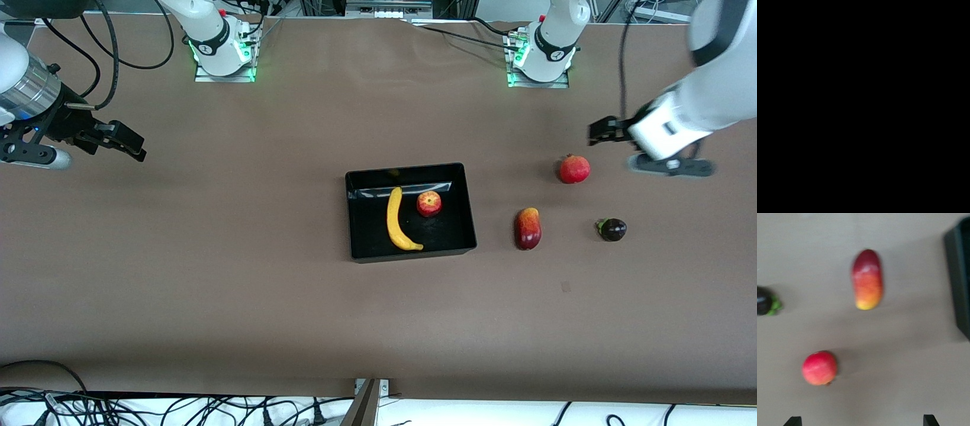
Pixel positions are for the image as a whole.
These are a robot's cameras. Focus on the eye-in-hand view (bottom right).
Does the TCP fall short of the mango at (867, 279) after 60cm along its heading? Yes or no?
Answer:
no
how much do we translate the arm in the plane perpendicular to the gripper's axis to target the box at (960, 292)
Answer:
Move the gripper 17.7cm right and 14.0cm up.
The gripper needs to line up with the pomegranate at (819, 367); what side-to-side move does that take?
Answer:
11.8cm left, roughly.
